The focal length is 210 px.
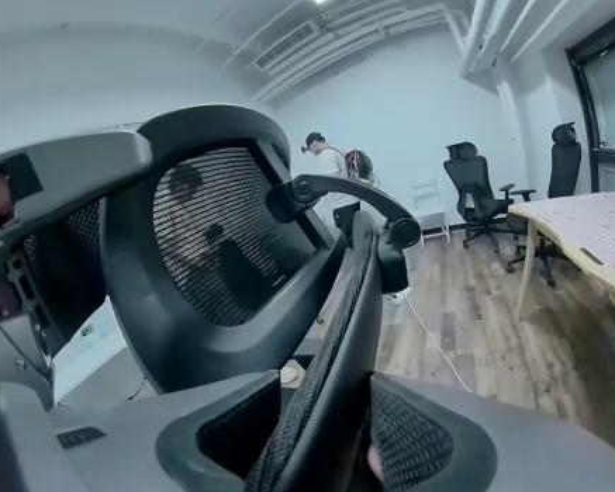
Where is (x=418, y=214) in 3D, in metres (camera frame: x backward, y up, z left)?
(-2.636, 0.446, -1.475)

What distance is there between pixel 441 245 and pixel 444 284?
3.197 feet

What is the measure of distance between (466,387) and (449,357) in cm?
23.1

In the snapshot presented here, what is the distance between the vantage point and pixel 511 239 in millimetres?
1883

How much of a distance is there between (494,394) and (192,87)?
12.383 ft

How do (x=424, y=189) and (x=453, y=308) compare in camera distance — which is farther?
(x=424, y=189)

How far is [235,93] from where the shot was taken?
105.43 inches

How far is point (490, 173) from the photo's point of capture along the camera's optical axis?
2.182 m

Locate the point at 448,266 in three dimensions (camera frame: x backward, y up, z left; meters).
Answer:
(-1.961, -0.190, -1.472)

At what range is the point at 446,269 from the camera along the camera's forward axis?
1.917 meters

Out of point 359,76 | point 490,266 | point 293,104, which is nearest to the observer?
point 490,266

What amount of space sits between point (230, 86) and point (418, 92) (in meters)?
2.527

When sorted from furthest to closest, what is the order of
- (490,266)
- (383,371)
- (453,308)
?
(490,266), (453,308), (383,371)

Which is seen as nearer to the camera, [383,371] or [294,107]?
[383,371]

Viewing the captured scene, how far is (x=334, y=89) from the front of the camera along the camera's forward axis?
9.102 ft

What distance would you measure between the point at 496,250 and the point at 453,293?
892mm

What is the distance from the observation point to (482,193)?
5.833ft

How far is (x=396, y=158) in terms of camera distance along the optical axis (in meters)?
2.748

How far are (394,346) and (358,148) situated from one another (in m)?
2.689

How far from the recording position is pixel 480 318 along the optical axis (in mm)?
1166

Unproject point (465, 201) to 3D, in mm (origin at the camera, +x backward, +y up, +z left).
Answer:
(-1974, 519, -1696)

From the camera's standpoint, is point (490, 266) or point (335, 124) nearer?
point (490, 266)

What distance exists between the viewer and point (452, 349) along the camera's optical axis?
105.3cm
